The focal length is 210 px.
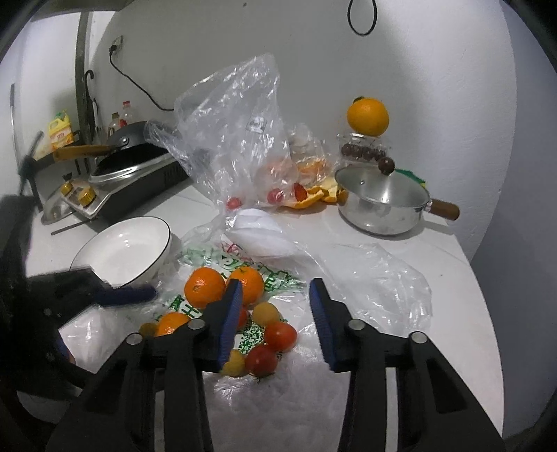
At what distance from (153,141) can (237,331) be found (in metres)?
0.494

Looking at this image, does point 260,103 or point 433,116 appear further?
point 433,116

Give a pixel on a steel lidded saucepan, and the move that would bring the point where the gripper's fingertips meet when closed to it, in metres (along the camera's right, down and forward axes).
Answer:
(383, 205), offset (0.149, -0.066, 0.141)

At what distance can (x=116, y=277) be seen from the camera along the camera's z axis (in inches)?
9.01

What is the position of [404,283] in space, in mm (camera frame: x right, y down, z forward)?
(99, 43, 138)

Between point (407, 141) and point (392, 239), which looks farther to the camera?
point (407, 141)

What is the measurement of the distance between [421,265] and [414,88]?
1.549 ft

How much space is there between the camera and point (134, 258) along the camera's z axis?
26.1 cm

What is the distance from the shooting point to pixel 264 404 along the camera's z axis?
0.415ft

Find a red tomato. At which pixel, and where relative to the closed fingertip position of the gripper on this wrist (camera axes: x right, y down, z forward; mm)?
[280, 336], offset (3, 53, 30)

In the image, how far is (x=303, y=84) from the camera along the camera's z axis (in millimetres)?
488

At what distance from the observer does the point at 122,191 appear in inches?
12.71

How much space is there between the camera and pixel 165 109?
0.633 meters

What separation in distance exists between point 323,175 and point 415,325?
354 mm

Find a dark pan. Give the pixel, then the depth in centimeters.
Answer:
[132,163], 38.7 centimeters

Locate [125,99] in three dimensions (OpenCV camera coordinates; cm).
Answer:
(-66.3, -56.5, 64.9)

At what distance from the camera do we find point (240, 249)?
0.255m

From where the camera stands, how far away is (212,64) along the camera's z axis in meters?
0.513

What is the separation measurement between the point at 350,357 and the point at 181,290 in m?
0.216
